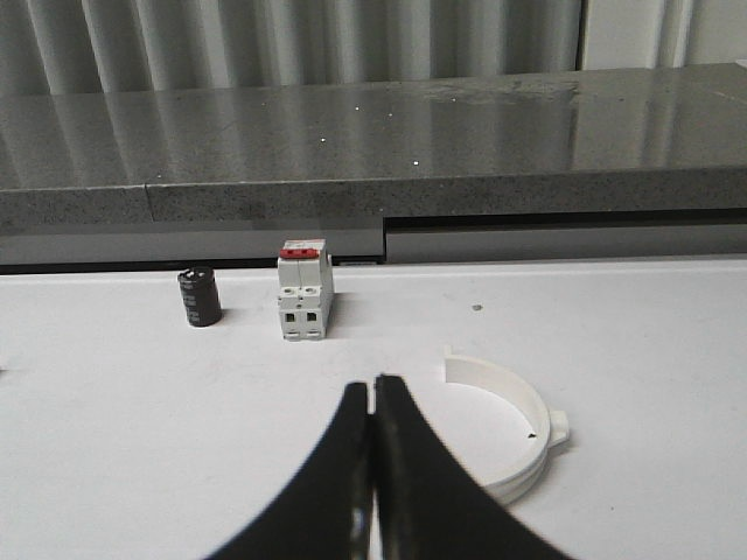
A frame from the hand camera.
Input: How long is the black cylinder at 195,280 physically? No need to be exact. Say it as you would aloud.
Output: fifty-two millimetres
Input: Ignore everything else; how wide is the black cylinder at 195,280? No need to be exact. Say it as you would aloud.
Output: twenty-eight millimetres
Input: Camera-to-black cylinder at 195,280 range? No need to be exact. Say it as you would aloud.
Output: four hundred eighty-seven millimetres
